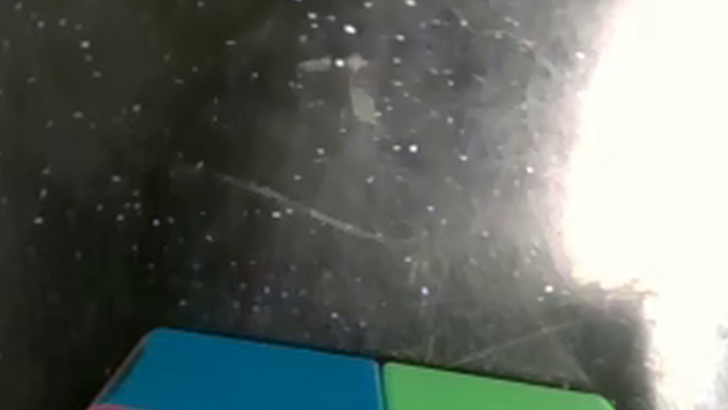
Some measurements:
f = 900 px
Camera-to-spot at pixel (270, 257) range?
3.8 inches.
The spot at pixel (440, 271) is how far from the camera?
3.9 inches.
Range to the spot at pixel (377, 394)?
3.4 inches.
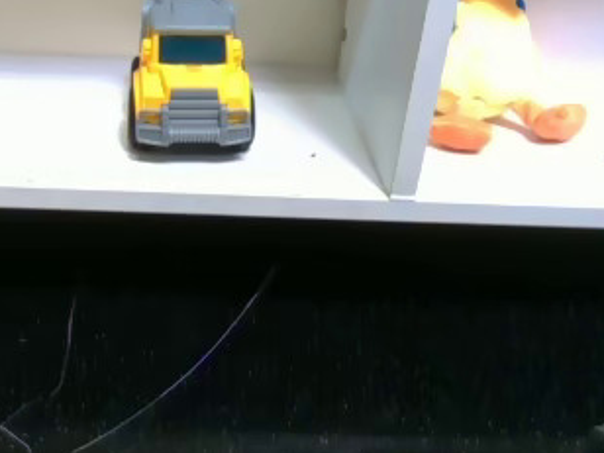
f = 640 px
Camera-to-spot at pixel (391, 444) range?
11.5 inches.
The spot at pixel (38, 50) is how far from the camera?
17.3 inches.
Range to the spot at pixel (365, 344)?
13.9 inches.
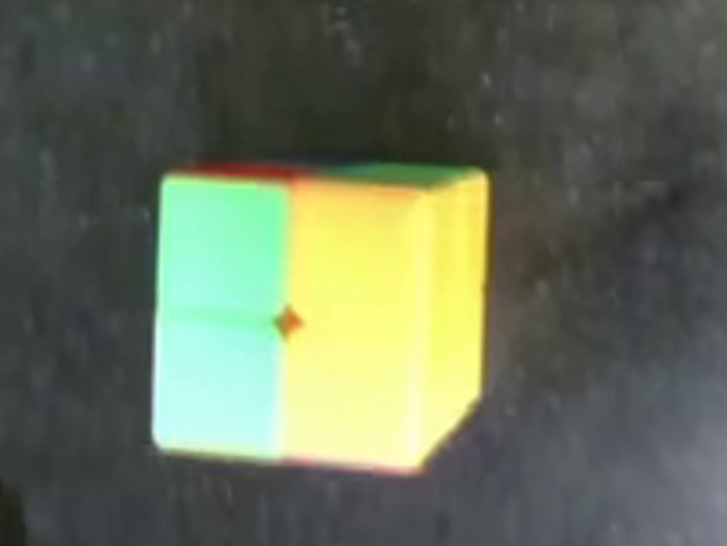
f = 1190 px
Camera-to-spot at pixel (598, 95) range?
9.8 inches.
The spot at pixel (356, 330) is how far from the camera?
8.6 inches.
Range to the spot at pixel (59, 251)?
11.7 inches.
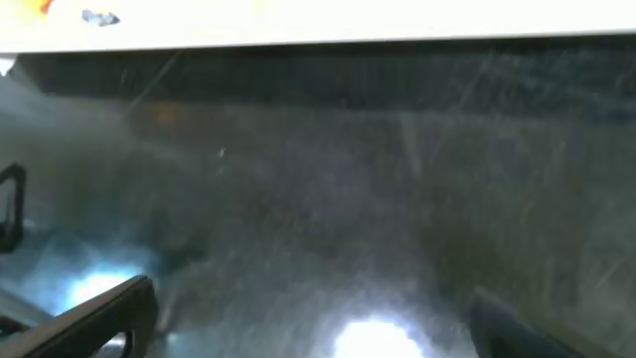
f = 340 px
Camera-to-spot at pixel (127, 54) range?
23.1 inches.
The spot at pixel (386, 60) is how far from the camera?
16.0 inches.
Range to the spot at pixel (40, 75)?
26.0 inches.
